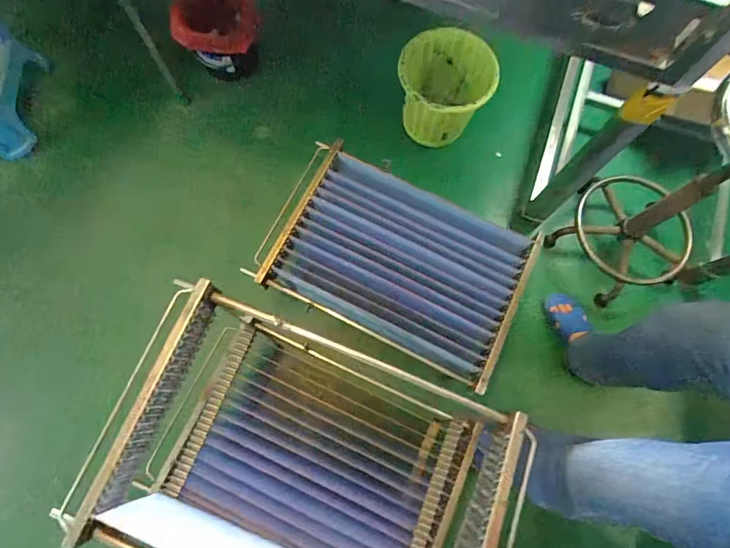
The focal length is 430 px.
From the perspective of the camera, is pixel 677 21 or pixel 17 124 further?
pixel 17 124

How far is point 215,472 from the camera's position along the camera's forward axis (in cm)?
85.1

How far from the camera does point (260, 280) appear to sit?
101.1 centimetres

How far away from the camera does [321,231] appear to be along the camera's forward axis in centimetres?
103.2

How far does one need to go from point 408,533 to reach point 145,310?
4.023ft

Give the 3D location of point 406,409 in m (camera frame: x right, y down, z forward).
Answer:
(0.091, 0.295, 0.946)

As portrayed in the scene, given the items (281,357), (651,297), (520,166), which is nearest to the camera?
(281,357)

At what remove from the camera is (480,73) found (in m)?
1.312

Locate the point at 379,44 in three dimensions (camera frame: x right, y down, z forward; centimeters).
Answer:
(4.0, -63.0, 119.0)

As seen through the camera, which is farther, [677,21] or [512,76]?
[512,76]

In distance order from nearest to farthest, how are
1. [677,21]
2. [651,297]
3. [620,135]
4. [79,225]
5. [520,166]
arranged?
[677,21] < [620,135] < [651,297] < [79,225] < [520,166]

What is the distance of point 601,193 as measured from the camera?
129.0cm

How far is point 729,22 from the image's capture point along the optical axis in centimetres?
63.5

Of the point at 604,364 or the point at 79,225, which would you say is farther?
the point at 79,225

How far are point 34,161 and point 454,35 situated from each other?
1282 millimetres

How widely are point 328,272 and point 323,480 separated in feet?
1.440

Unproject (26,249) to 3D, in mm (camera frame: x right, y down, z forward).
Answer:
(-1085, -80, 1388)

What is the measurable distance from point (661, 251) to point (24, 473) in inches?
77.10

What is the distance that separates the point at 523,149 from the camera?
153.7 centimetres

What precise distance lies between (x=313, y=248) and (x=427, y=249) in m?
0.267

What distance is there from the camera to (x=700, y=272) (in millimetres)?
1160

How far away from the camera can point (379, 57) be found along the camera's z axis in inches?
49.62

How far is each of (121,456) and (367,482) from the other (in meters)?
0.464
